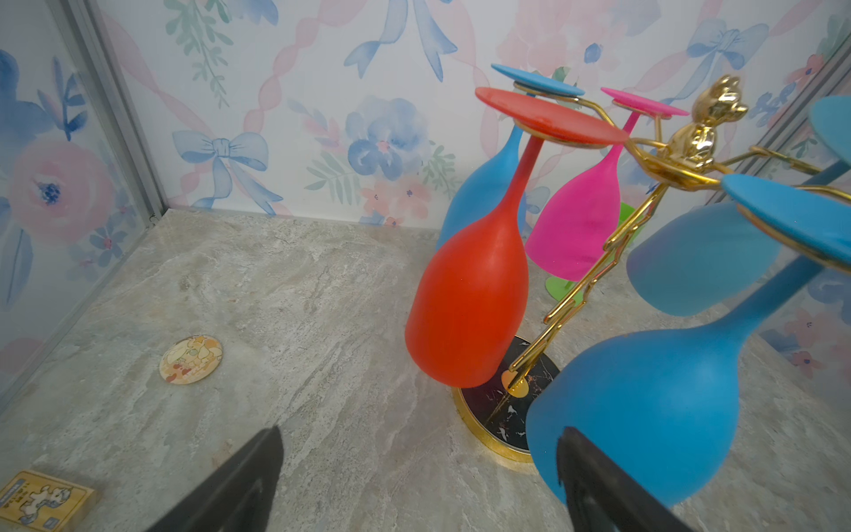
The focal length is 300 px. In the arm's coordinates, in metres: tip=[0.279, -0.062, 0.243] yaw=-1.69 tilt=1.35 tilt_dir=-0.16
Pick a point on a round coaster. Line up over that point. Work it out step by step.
Round coaster: at (190, 361)
Where the gripper would land: below the picture
Error right in the picture ≈ -0.211 m
Error up in the picture ≈ 0.160 m
Picture right, in the arm's axes = (cos(yaw), sin(yaw)) = (cos(-1.69), sin(-1.69)) = (-0.119, -0.993)
Picture up, in the arm's axes = (-sin(yaw), cos(yaw)) = (0.993, -0.119)
Move = error right × picture right + error up × picture up = -0.211 × (-0.119, -0.993) + 0.160 × (0.993, -0.119) = (0.184, 0.190) m
Target = tip + move = (0.279, -0.062) + (0.184, 0.190) = (0.463, 0.128) m
Length of the move = √(0.184² + 0.190²) = 0.264 m
Lined up already (within 0.02 m)? 0.264 ≥ 0.02, so no
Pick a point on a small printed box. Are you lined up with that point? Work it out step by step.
Small printed box: at (66, 501)
Where the gripper would land: below the picture
Error right in the picture ≈ -0.233 m
Error up in the picture ≈ 0.036 m
Picture right, in the arm's axes = (cos(yaw), sin(yaw)) = (cos(-1.69), sin(-1.69)) = (-0.119, -0.993)
Picture up, in the arm's axes = (-sin(yaw), cos(yaw)) = (0.993, -0.119)
Move = error right × picture right + error up × picture up = -0.233 × (-0.119, -0.993) + 0.036 × (0.993, -0.119) = (0.063, 0.227) m
Target = tip + move = (0.279, -0.062) + (0.063, 0.227) = (0.342, 0.165) m
Length of the move = √(0.063² + 0.227²) = 0.236 m
Lined up (within 0.02 m)? 0.236 ≥ 0.02, so no
